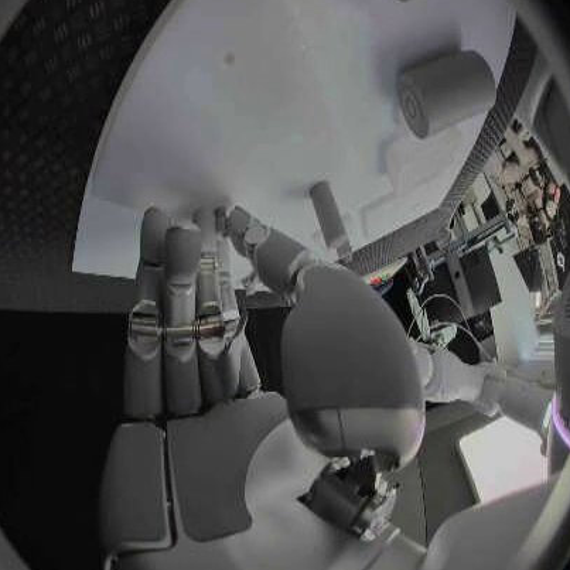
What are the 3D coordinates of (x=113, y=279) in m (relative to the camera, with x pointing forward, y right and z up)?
(0.154, -0.189, 0.005)

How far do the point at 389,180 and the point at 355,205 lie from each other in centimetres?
4.3

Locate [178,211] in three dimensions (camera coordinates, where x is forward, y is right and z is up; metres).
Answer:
(0.104, -0.067, 0.038)

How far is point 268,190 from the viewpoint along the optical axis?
0.401 feet

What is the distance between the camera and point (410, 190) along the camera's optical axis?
0.189 meters

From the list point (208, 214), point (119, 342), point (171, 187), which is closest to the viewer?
point (171, 187)

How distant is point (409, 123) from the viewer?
86mm

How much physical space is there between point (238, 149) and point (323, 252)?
0.214 m

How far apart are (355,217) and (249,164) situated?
166mm

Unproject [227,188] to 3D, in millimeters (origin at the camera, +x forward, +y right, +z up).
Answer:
(105, -34, 47)

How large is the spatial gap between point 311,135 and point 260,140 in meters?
0.031

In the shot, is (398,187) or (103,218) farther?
(398,187)

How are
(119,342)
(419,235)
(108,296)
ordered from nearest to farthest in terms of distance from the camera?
1. (108,296)
2. (119,342)
3. (419,235)

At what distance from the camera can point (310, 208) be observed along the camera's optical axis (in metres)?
0.166

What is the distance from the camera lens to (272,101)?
0.071 metres

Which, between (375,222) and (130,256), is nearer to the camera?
(130,256)

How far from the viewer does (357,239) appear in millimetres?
301

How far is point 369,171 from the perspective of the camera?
0.487 feet

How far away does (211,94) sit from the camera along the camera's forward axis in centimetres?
5.7

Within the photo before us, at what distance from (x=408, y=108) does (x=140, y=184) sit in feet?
0.502

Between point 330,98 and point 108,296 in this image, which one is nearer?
point 330,98

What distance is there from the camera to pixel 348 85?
7.6cm

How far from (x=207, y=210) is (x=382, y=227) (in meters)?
0.275
